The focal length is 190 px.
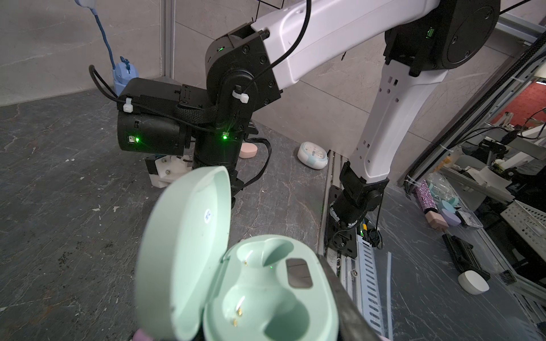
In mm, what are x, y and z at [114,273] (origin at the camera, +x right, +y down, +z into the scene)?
(-212, 141, 255)

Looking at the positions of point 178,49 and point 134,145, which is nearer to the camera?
point 134,145

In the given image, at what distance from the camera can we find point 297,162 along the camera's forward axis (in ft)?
1.990

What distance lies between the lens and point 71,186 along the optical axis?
32.0 cm

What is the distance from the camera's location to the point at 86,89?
55.2cm

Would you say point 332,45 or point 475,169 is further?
point 475,169

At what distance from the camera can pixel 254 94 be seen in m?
0.186

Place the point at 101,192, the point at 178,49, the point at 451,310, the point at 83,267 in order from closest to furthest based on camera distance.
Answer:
the point at 83,267
the point at 101,192
the point at 451,310
the point at 178,49

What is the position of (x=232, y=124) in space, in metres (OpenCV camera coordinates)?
(-0.043, -0.038, 0.204)

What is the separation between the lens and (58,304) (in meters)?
0.219

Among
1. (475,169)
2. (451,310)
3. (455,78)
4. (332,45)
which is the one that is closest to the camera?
(332,45)

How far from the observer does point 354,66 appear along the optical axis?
59.4cm

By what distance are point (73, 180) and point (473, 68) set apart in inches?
37.27

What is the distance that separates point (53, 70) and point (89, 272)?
512 millimetres

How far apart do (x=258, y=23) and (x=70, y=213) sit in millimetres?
372

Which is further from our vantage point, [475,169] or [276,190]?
[475,169]

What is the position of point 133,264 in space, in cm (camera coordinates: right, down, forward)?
(-19.8, 13.6, 27.0)

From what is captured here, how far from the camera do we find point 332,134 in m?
0.715

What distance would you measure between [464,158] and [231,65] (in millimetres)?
1419

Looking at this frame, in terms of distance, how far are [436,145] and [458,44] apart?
1.718 feet

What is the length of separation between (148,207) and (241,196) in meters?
0.174

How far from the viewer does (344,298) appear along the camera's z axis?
0.214 feet

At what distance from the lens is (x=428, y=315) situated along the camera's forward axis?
0.361 meters
